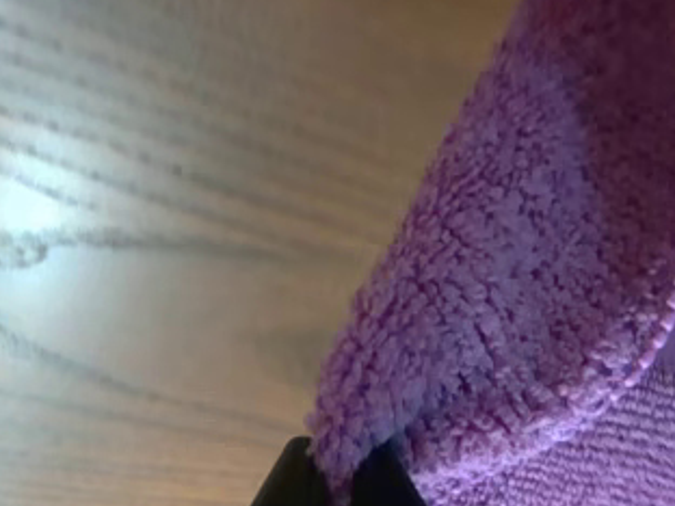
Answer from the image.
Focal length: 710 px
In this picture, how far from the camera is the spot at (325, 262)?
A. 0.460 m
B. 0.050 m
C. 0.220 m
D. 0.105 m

C.

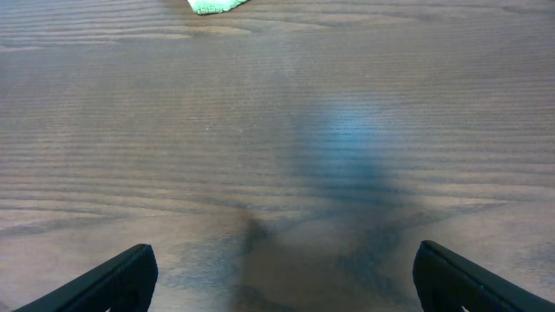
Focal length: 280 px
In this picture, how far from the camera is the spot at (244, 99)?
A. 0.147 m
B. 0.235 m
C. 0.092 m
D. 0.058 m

B.

